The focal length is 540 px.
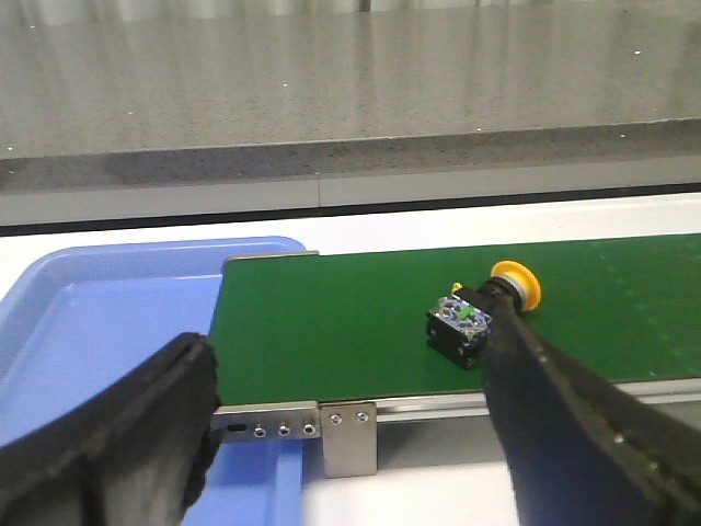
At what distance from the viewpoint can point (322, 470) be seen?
0.360 metres

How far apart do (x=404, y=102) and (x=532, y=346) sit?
60.3cm

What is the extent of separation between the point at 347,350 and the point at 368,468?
7.8 cm

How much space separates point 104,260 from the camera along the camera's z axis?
0.516m

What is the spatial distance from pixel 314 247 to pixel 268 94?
0.800 feet

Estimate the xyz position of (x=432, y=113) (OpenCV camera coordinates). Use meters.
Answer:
(0.095, -0.147, 0.632)

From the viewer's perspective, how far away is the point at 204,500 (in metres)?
0.342

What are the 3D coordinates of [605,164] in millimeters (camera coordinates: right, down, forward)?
(287, -83, 611)

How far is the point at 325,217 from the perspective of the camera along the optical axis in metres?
0.622

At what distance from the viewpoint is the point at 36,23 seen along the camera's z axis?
1078 mm

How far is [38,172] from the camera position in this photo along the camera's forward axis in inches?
22.34

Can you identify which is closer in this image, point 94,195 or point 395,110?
point 94,195

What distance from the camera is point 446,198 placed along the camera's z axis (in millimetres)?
626

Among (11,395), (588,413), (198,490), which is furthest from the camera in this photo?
(11,395)

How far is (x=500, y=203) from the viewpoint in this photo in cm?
63.2

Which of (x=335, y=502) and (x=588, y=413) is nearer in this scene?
(x=588, y=413)

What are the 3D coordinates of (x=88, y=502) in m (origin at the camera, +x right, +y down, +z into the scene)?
(-0.034, 0.034, 0.069)

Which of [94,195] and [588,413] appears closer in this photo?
[588,413]

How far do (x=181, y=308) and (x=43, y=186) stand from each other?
0.229 meters

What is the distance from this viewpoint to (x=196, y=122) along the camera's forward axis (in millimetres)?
624

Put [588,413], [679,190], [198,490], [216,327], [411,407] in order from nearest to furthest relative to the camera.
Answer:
[588,413] → [198,490] → [411,407] → [216,327] → [679,190]

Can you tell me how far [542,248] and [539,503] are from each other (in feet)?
1.208

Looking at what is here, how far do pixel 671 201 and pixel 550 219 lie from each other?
14.7cm
